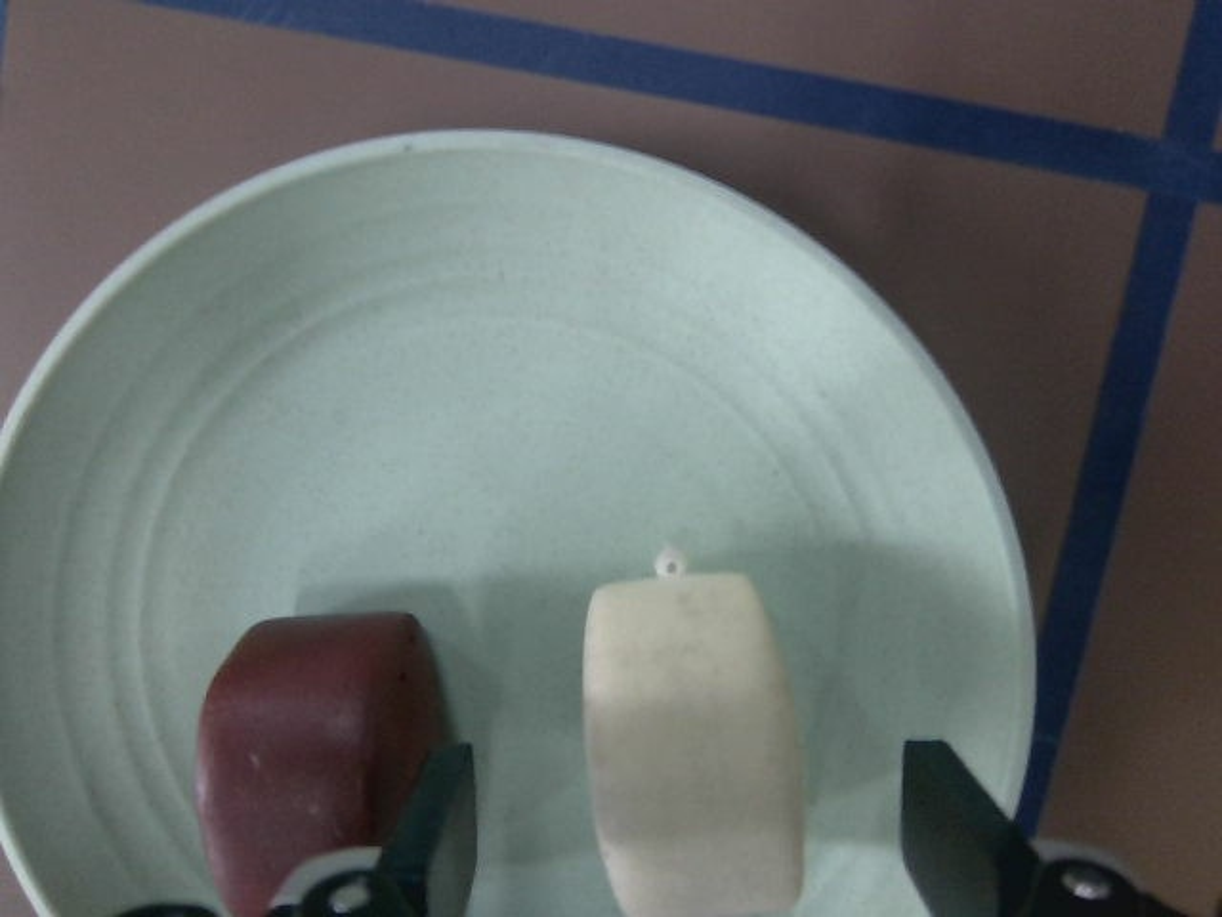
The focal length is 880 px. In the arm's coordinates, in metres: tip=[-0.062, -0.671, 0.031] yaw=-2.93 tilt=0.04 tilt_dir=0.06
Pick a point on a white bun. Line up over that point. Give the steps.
White bun: at (688, 734)
Going straight down, the gripper lands at: (684, 778)
Error right in the image ≈ 0.001 m
Error up in the image ≈ 0.012 m
Image right, in the arm's axes = (cos(yaw), sin(yaw)) = (cos(-2.93), sin(-2.93)) = (-0.978, -0.210)
Image up, in the arm's axes = (-sin(yaw), cos(yaw)) = (0.210, -0.978)
Move = error right * image right + error up * image up = 0.001 * (-0.978, -0.210) + 0.012 * (0.210, -0.978) = (0.002, -0.012) m
New position = tip + move = (-0.062, -0.671) + (0.002, -0.012) = (-0.060, -0.683) m
Length of the move = sqrt(0.002^2 + (-0.012)^2) = 0.012 m
Lined up before the move (within 0.02 m)? 0.012 < 0.02, so yes
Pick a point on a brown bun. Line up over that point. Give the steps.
Brown bun: at (316, 734)
Going straight down, the gripper lands at: (684, 778)
Error right in the image ≈ -0.063 m
Error up in the image ≈ 0.012 m
Image right, in the arm's axes = (cos(yaw), sin(yaw)) = (cos(-2.93), sin(-2.93)) = (-0.978, -0.210)
Image up, in the arm's axes = (-sin(yaw), cos(yaw)) = (0.210, -0.978)
Move = error right * image right + error up * image up = -0.063 * (-0.978, -0.210) + 0.012 * (0.210, -0.978) = (0.064, 0.001) m
New position = tip + move = (-0.062, -0.671) + (0.064, 0.001) = (0.002, -0.670) m
Length of the move = sqrt(0.064^2 + 0.001^2) = 0.064 m
Lined up before the move (within 0.02 m)? 0.064 >= 0.02, so no
